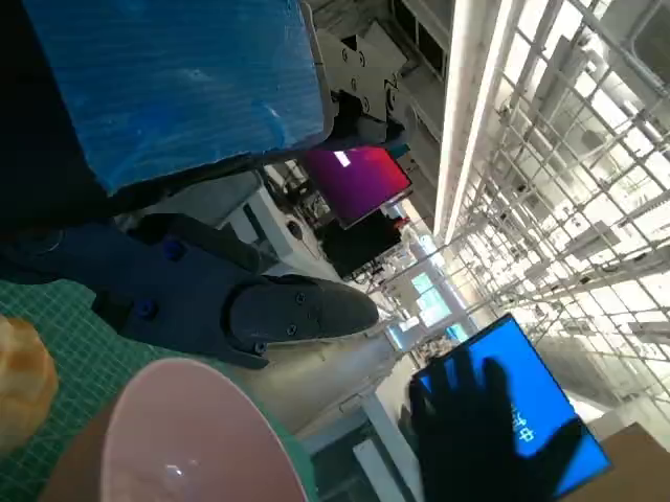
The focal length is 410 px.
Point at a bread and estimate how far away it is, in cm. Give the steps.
Location: (28, 381)
Edge pixels: (28, 323), (28, 437)
Size in the image = 437 - 323 = 114 px
True size: about 6.3 cm
Distance = focal length * true size / size in the image = 410 * 6.3 / 114 = 22.7 cm
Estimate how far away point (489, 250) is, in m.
5.602
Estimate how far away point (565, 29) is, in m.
3.131
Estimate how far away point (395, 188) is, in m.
1.670
